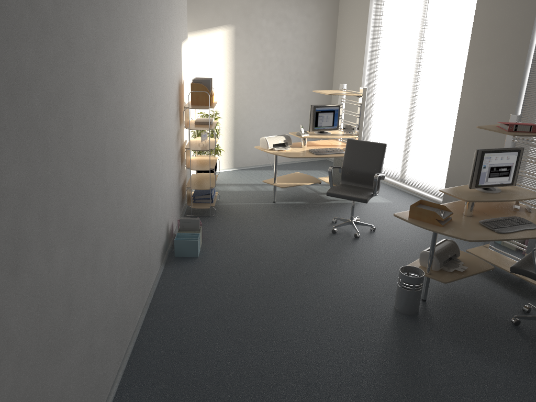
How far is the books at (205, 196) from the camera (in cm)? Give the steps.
Edge pixels: (191, 195), (214, 195)
Actual size ~ 30.4 cm
Size in the image = 214 - 191 = 23 px
Focal length ~ 460 px
Distance from the camera = focal length * actual size / size in the image = 460 * 30.4 / 23 = 608.0 cm
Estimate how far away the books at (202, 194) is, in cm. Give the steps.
Edge pixels: (192, 194), (214, 194)
Actual size ~ 29.7 cm
Size in the image = 214 - 192 = 22 px
Distance from the camera = focal length * actual size / size in the image = 460 * 29.7 / 22 = 621.0 cm
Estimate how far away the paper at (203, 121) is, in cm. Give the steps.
Edge pixels: (194, 121), (213, 121)
Actual size ~ 23.4 cm
Size in the image = 213 - 194 = 19 px
Distance from the camera = focal length * actual size / size in the image = 460 * 23.4 / 19 = 566.5 cm
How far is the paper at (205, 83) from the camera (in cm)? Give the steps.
Edge pixels: (193, 79), (211, 91)
Actual size ~ 27.8 cm
Size in the image = sqrt((211 - 193)**2 + (91 - 79)**2) = 22 px
Distance from the camera = focal length * actual size / size in the image = 460 * 27.8 / 22 = 581.3 cm
